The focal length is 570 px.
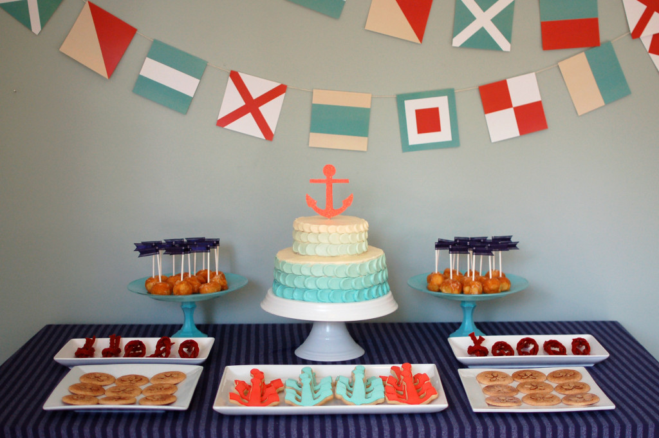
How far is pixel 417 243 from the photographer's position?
166cm

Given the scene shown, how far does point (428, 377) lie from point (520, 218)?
0.66m

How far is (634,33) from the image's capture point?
1601 millimetres

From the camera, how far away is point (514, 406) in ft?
3.60

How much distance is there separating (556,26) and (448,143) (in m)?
0.44

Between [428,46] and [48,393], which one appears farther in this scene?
[428,46]

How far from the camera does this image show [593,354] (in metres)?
1.35

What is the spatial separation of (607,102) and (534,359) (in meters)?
0.79

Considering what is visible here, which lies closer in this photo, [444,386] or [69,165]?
[444,386]

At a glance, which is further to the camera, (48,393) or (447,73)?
(447,73)

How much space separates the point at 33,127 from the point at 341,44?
0.89m

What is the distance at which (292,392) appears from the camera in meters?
1.14

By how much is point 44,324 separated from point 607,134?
1716mm

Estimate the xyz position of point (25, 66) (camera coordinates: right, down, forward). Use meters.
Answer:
(-0.83, -0.42, 1.55)

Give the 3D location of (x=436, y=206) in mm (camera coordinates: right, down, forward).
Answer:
(312, -37, 1646)

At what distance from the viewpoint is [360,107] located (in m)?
1.60

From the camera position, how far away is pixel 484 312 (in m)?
1.68

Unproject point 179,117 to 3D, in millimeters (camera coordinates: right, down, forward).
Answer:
(-422, -284, 1587)

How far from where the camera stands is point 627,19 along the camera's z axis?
160cm

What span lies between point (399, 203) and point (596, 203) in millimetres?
577

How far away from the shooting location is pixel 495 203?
5.41 ft
